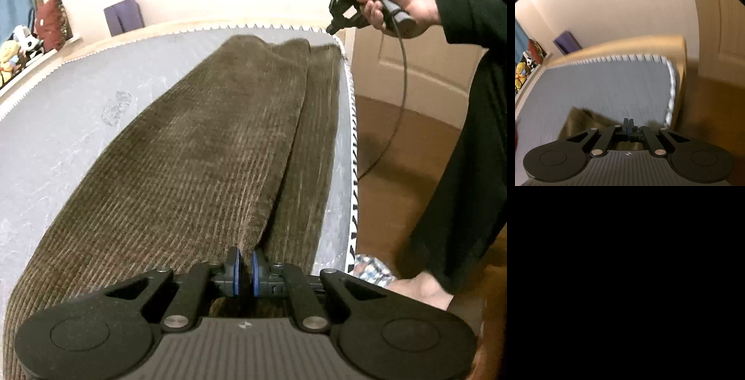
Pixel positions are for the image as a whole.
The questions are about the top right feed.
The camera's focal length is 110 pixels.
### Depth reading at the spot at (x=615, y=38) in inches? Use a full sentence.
The camera is separated from the spot at (x=615, y=38) by 32.5 inches.

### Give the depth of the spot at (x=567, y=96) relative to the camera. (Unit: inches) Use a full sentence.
Relative to the camera, the spot at (x=567, y=96) sits at a depth of 17.1 inches.

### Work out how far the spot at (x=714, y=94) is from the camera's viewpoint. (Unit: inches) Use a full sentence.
The spot at (x=714, y=94) has a depth from the camera of 21.8 inches.

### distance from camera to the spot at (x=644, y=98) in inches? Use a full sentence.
The spot at (x=644, y=98) sits 10.3 inches from the camera.

